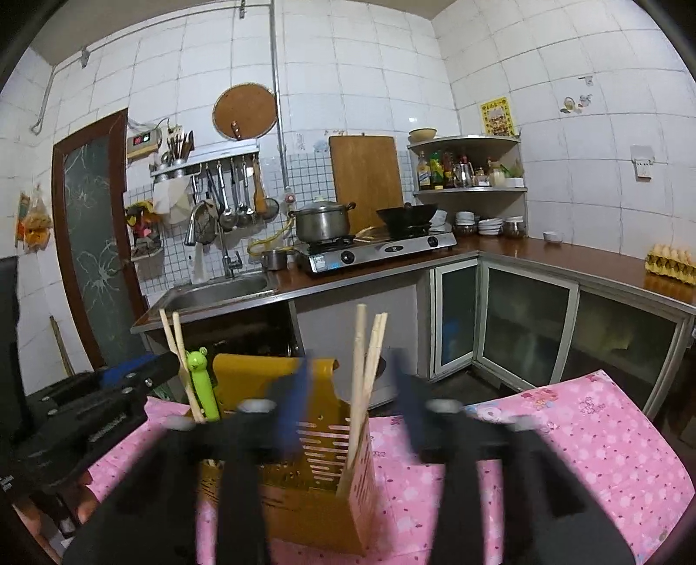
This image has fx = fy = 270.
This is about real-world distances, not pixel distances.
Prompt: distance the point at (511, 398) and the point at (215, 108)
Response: Looks like 166.7cm.

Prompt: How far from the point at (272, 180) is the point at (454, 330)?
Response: ~122.1cm

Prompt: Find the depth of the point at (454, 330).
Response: About 125.8cm from the camera.

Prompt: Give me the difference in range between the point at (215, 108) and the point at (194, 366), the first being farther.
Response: The point at (215, 108) sits 89.8cm further back.

